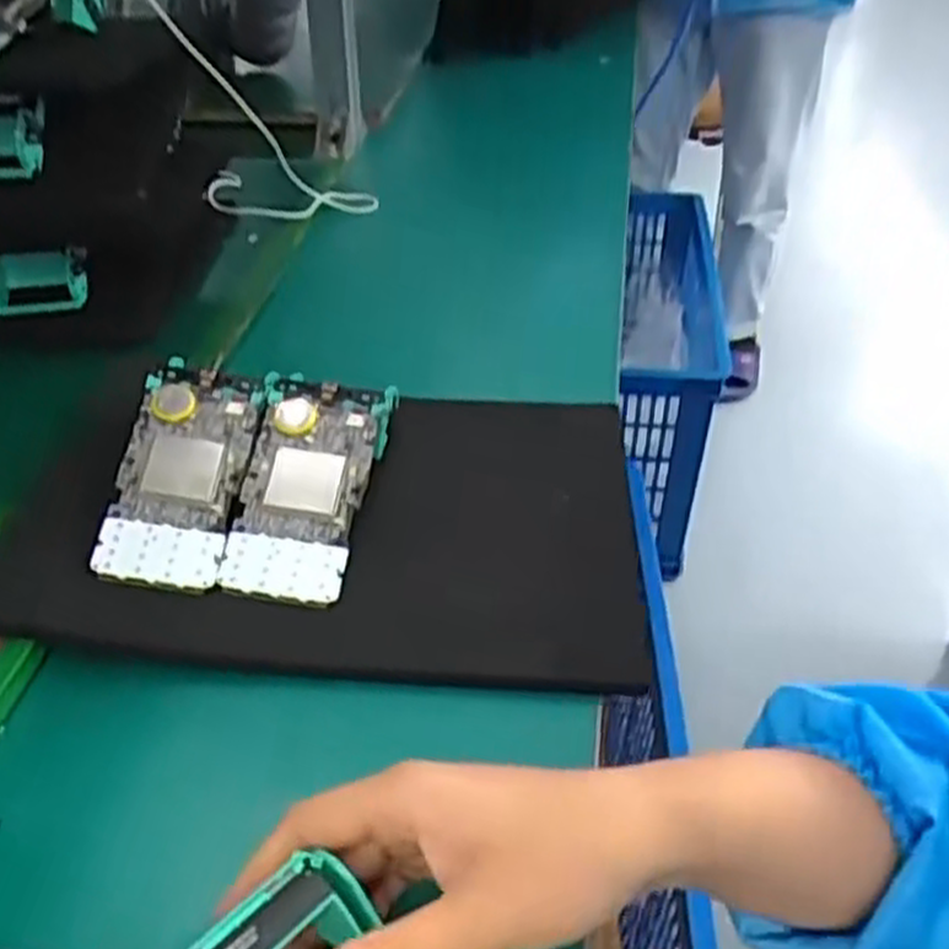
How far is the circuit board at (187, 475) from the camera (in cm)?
53.0
